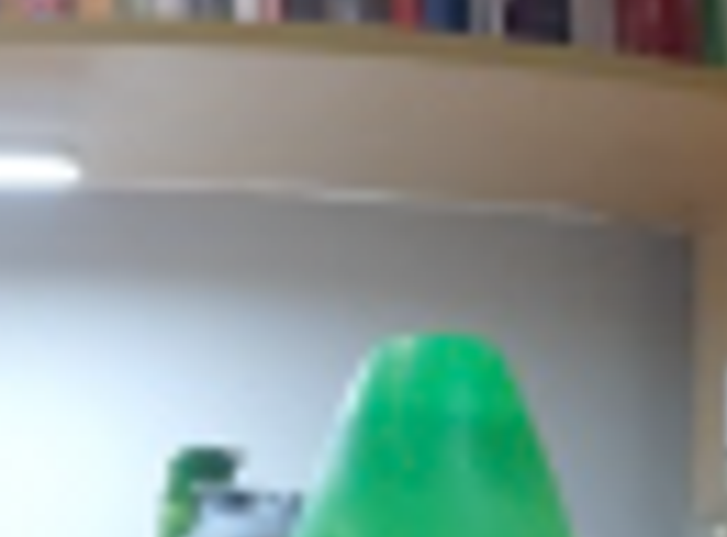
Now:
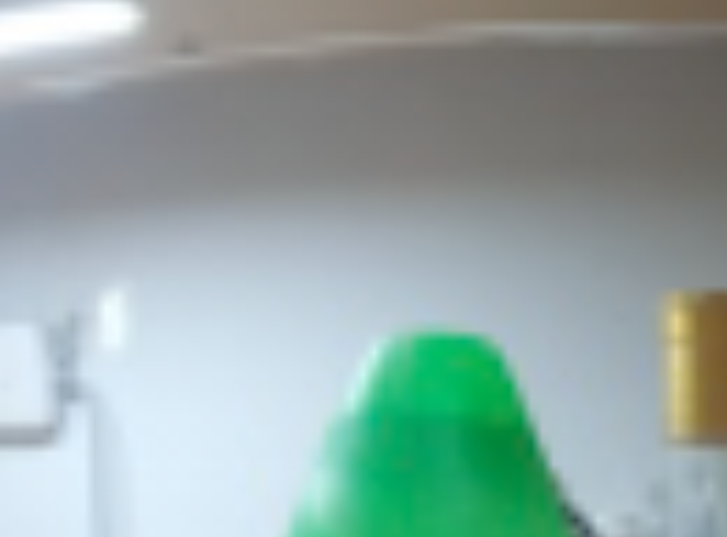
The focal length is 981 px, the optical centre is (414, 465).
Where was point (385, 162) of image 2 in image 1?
[194, 259]
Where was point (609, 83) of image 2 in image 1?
[366, 216]
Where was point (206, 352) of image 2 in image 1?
[47, 391]
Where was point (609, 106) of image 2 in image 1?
[364, 233]
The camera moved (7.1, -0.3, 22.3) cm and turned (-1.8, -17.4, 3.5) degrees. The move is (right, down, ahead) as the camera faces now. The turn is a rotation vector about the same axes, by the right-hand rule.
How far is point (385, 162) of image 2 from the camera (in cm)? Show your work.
In image 1: (194, 259)
Lens distortion: too large to triangulate
Depth ≈ 62.7 cm
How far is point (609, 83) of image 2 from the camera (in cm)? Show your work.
In image 1: (366, 216)
Lens distortion: too large to triangulate
Depth ≈ 60.4 cm
